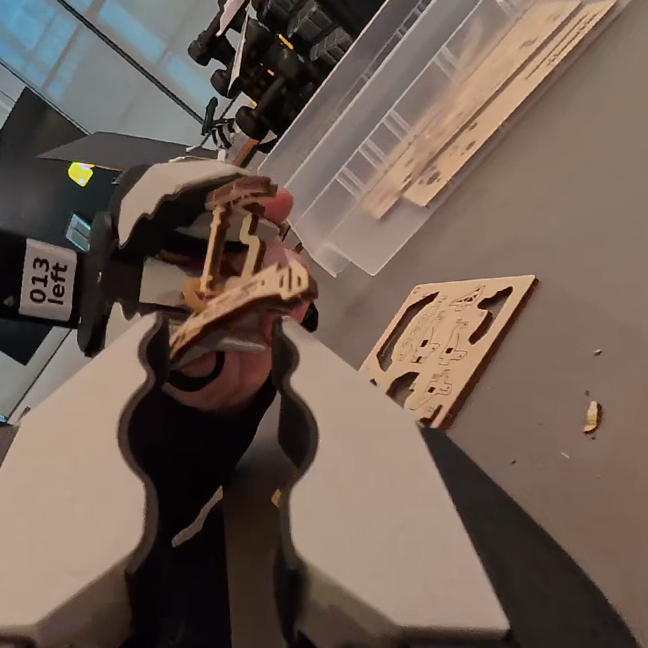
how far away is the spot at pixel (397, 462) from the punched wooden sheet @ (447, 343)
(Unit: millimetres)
216
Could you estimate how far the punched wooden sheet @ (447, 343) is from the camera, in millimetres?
298
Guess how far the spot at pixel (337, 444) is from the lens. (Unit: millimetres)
91
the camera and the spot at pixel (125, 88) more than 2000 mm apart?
Yes.
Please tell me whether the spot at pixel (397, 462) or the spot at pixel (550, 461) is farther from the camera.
spot at pixel (550, 461)
